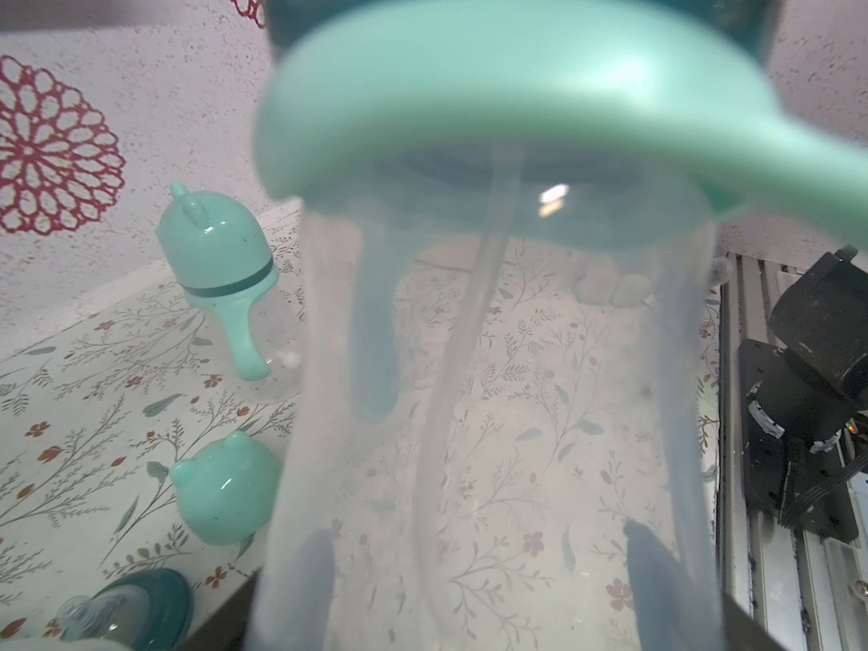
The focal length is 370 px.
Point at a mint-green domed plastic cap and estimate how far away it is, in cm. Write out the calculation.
Location: (213, 242)
Edge pixels: (164, 254), (254, 216)
Apparent size = √((254 - 164)² + (254 - 216)²) = 98 px
Actual size ≈ 6.9 cm
Distance = focal length × actual size / apparent size = 370 × 6.9 / 98 = 26.1 cm
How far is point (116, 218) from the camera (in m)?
0.48
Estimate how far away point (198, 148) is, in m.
0.54
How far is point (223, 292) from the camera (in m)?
0.28
